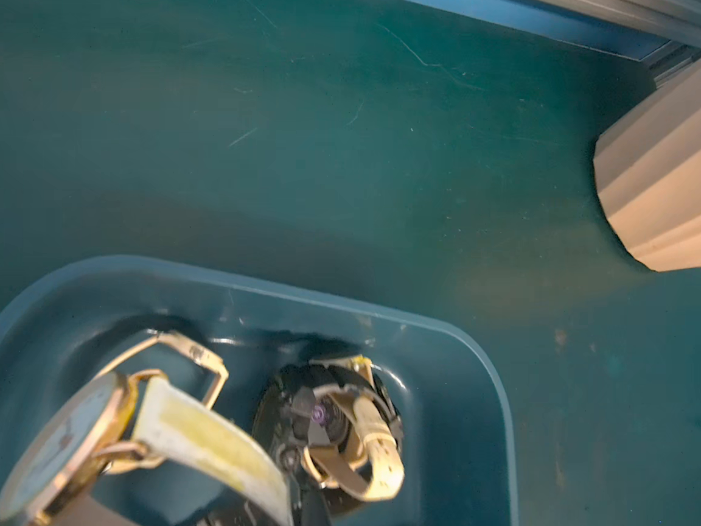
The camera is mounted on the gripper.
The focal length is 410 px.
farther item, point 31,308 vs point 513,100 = point 513,100
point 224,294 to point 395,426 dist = 4.1 inches
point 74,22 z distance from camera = 8.4 inches
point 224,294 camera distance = 6.9 inches
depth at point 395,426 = 8.2 inches
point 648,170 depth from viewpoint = 15.3 inches
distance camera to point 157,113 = 8.9 inches
